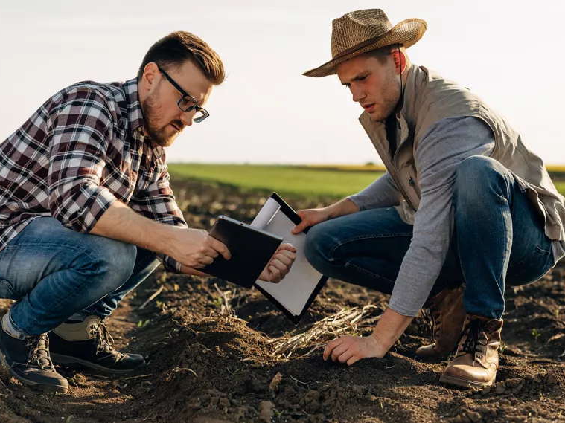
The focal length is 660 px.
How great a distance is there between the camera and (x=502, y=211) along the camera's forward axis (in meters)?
3.14

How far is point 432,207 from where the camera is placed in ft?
10.2

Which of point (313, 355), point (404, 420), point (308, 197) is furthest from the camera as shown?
point (308, 197)

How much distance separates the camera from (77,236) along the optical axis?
3.01 metres

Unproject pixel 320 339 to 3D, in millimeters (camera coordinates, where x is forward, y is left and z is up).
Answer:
(3723, -211, -717)

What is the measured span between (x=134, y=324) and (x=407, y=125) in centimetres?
246

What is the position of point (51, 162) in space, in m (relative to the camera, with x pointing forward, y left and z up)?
(2.91, 1.04, 0.22)

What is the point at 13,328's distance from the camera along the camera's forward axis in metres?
3.08

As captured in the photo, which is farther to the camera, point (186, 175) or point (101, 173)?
point (186, 175)

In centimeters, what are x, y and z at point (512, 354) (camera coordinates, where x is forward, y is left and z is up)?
(412, -139, -87)

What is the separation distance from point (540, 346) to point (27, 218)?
323 cm

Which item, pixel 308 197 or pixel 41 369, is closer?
pixel 41 369

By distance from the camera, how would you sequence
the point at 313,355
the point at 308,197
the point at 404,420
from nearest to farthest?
the point at 404,420, the point at 313,355, the point at 308,197

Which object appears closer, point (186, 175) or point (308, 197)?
point (308, 197)

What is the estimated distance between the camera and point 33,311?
3056mm

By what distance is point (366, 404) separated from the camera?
2.78 m

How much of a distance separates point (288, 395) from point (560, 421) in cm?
109

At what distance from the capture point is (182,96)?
316 cm

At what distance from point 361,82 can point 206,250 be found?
1.20 meters

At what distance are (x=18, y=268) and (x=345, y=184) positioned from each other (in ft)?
39.1

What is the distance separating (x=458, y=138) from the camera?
317cm

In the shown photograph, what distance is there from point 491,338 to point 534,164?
3.07ft

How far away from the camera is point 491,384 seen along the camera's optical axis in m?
3.14
